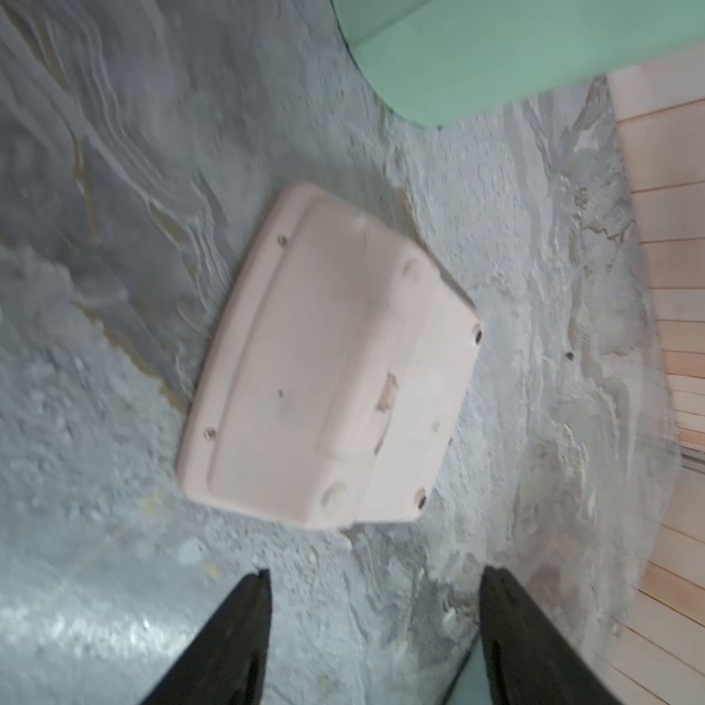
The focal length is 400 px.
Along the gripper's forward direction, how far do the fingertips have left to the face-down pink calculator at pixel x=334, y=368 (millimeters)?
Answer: ~68 millimeters
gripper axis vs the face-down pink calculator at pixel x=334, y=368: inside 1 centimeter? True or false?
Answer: false
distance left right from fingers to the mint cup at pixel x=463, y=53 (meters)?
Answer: 0.030 meters right
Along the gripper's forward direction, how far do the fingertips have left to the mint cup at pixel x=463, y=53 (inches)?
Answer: ~4.0 inches
